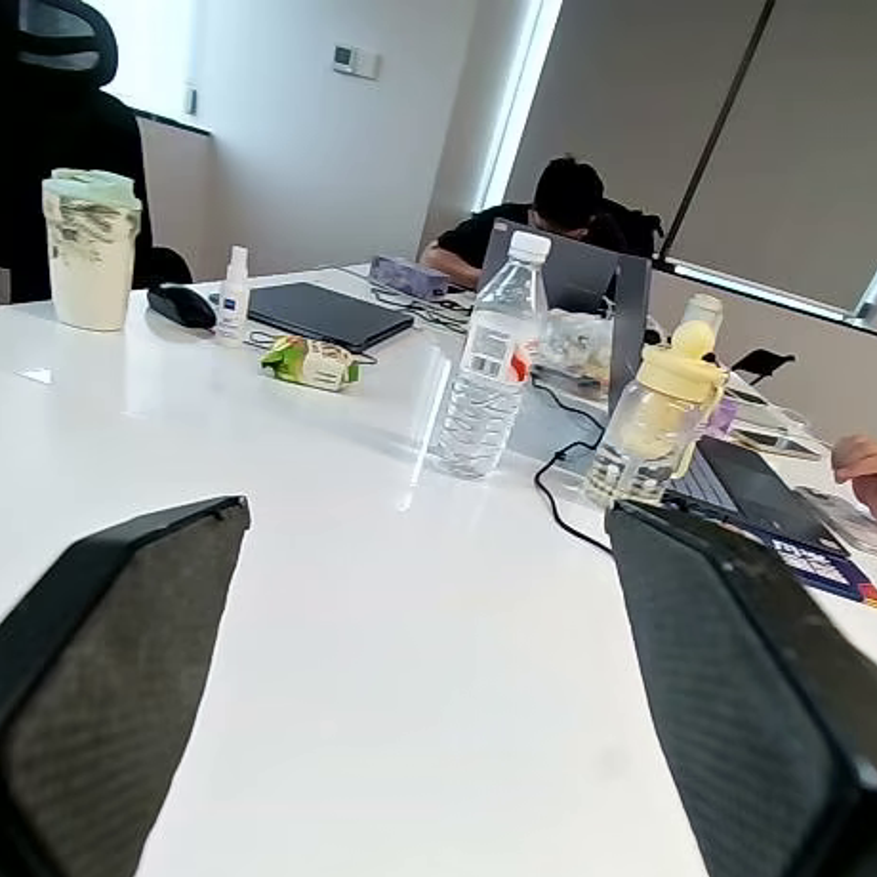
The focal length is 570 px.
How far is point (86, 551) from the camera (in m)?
0.07
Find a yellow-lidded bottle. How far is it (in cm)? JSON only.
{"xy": [654, 418], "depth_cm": 61.4}
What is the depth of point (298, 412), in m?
0.65
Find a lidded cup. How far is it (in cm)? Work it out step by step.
Pixel: (94, 246)
Edges: (91, 172), (91, 328)
Size in pixels = 328 - 172 = 156 px
Real size ~ 17.4 cm
Depth = focal length * real size / size in pixels = 570 * 17.4 / 156 = 63.6 cm
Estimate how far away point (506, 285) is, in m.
0.54
